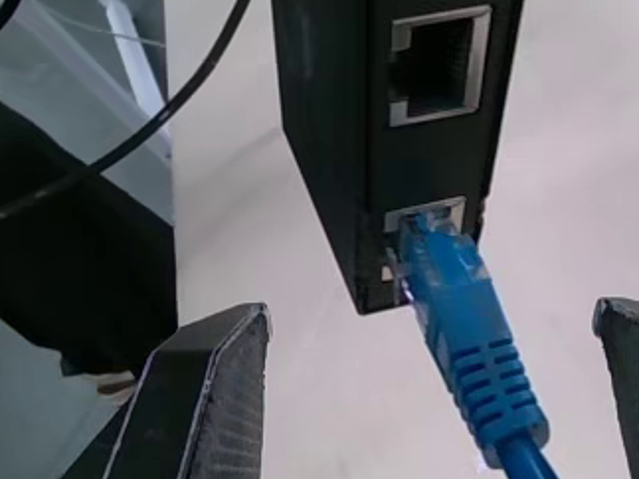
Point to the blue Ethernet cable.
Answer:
(491, 375)

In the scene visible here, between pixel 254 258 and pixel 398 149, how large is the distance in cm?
19.8

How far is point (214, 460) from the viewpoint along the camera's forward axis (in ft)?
0.236

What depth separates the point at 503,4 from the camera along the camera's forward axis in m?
0.077

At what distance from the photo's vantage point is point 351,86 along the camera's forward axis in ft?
0.277

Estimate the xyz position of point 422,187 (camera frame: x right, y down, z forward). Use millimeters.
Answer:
(13, -6, 95)

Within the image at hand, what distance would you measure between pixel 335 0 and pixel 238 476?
0.051 metres

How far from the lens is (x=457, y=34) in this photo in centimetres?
7.9

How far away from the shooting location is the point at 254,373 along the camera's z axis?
10.6 centimetres

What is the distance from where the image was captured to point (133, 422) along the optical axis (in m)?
0.070

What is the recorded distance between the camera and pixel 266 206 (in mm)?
296

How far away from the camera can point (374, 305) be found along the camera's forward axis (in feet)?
0.364

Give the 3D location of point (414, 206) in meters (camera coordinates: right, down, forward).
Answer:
(0.012, -0.004, 0.097)
